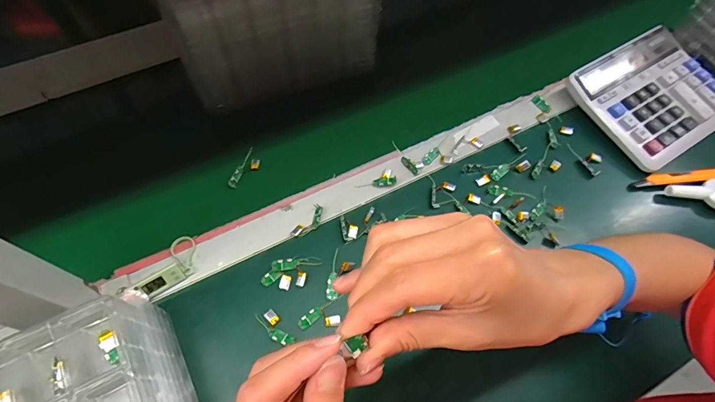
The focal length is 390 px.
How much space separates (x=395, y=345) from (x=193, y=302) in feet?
0.93

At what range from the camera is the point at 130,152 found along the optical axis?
0.58 m

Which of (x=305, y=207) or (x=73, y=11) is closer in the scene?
(x=305, y=207)

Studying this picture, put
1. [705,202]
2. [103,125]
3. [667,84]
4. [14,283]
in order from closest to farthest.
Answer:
[14,283] < [705,202] < [667,84] < [103,125]

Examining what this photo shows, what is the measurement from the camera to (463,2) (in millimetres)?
1732

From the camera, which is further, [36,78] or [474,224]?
[36,78]

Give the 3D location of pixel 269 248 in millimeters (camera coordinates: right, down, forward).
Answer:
(-96, 52, 428)

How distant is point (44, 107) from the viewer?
0.53 metres

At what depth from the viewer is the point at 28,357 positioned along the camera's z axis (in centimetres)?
30.5

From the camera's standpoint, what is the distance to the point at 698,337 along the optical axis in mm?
285

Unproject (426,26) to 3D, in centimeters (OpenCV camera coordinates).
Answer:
(33.9, -85.2, 190.6)

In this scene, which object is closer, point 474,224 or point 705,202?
point 474,224

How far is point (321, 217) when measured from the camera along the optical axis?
0.44 metres

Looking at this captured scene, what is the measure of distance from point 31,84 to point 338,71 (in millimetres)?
419

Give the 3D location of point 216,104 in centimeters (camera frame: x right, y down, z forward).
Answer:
(-18.9, -13.0, 52.6)

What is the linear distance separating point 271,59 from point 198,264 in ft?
0.89

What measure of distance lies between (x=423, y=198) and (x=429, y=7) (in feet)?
5.36

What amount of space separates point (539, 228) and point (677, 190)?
0.17 meters

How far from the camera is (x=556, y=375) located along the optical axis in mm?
386

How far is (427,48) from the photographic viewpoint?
203.2cm

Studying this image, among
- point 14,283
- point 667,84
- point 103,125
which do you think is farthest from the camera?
point 103,125

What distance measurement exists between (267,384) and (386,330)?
60mm

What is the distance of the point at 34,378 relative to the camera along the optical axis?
299 millimetres
